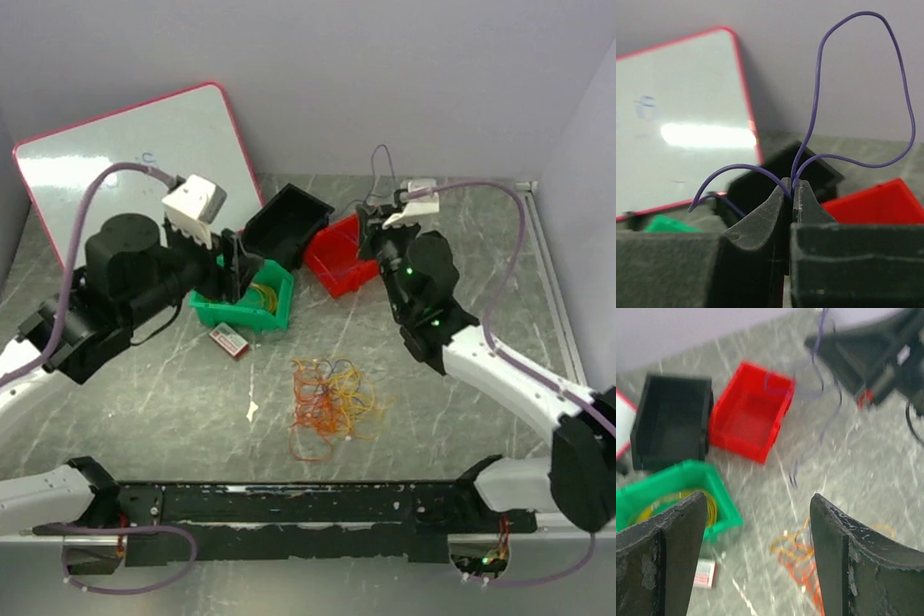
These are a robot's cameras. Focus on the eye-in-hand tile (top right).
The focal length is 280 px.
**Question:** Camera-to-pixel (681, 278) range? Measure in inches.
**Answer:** 1.2 in

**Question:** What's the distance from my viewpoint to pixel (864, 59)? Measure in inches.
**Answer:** 17.9 in

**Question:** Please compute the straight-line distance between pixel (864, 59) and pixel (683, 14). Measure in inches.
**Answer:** 13.5 in

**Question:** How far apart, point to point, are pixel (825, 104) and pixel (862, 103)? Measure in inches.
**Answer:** 2.9 in

